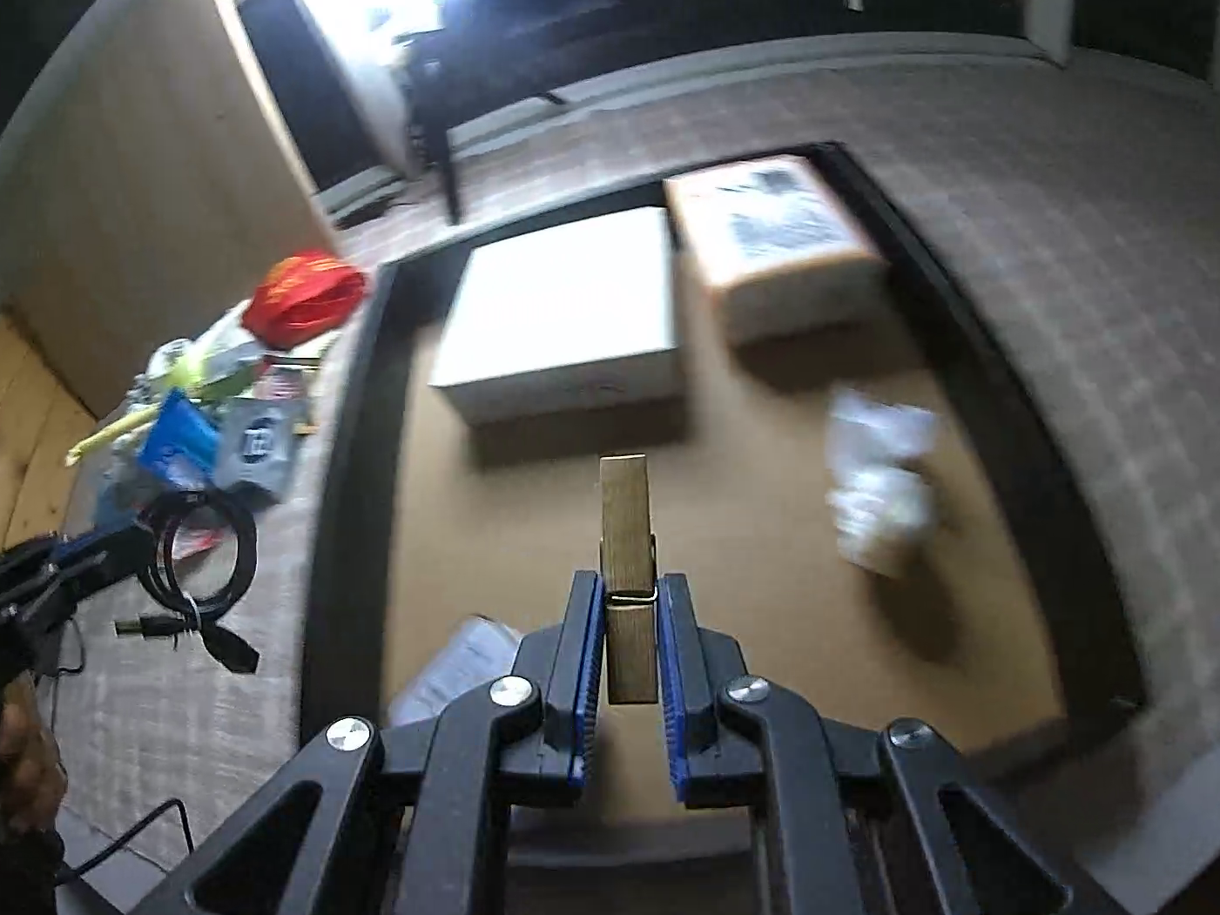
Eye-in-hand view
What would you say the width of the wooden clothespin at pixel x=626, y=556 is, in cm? 1.2
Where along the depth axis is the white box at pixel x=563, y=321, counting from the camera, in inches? 10.3
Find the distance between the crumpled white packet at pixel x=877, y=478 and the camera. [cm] 19.1
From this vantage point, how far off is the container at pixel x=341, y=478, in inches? 9.5
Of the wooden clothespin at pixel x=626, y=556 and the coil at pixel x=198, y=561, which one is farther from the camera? coil
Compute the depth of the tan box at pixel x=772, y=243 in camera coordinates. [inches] 9.5
